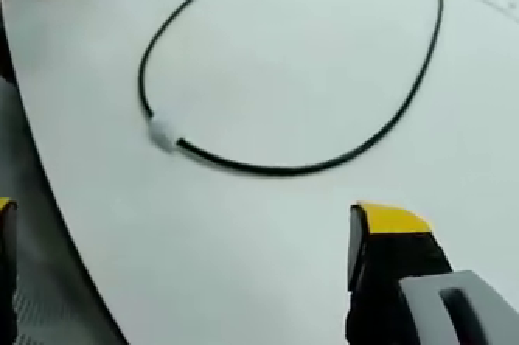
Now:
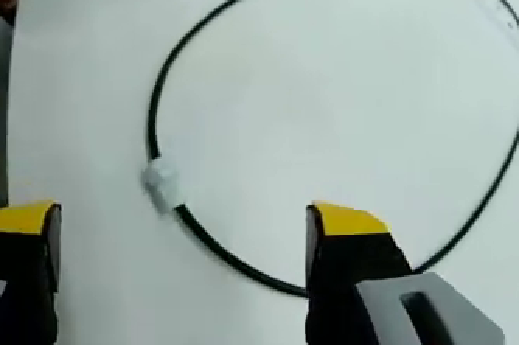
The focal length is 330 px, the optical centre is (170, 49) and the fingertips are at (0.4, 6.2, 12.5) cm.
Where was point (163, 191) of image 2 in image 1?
[166, 132]
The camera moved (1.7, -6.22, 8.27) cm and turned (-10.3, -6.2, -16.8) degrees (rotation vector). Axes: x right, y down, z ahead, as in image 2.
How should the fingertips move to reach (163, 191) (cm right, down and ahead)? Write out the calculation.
In image 1: (166, 132)
Lens distortion: small
With the camera's turn undone = (166, 132) rotated by (10.3, 6.2, 16.8) degrees = (186, 72)
Disparity in y = 72 - 191 = -119 px
Pixels from centre = 72 - 49 = 23 px
Depth = (focal length × move down - pixels from centre × move ahead) / disparity = (330 × (-6.22) - 23 × 8.27) / (-119) = (-2052.6 - 190.21) / (-119) = -2242.81 / (-119) = 18.8 cm
Right of the camera ≈ -0.4 cm
Down from the camera ≈ 8.7 cm
Offset = (right, down, depth) - fingertips = (-0.4, 8.7, 18.8) - (0.4, 6.2, 12.5) = (-0.8, 2.5, 6.3) cm
If I closed now, would that point be between the fingertips? no
